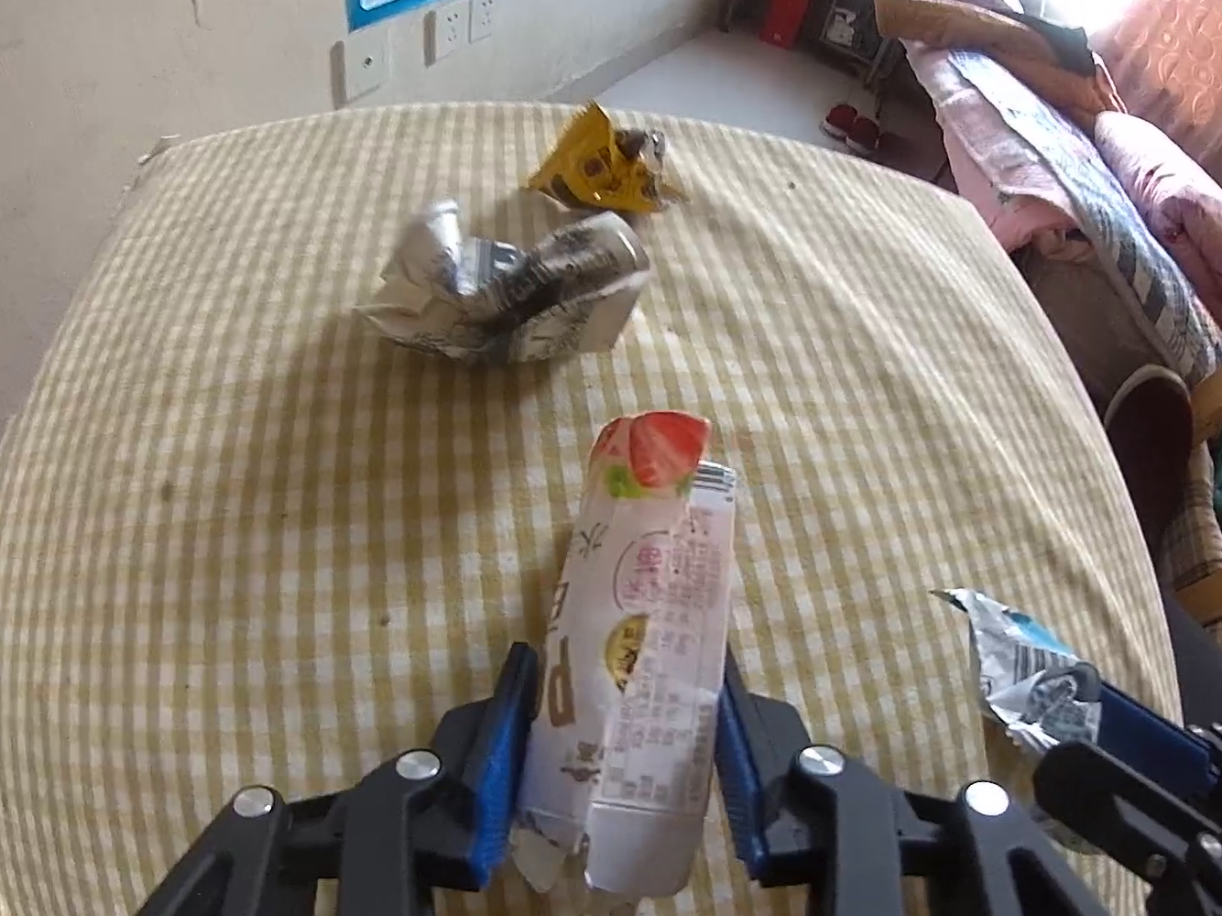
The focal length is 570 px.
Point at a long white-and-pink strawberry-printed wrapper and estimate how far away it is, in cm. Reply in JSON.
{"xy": [640, 665], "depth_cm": 9.8}
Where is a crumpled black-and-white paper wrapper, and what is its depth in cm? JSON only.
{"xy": [503, 288], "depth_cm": 14.2}
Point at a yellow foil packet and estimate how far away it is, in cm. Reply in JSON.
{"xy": [604, 164], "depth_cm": 18.8}
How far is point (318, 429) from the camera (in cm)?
15.0
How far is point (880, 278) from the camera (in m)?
0.24
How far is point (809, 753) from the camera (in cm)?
7.8
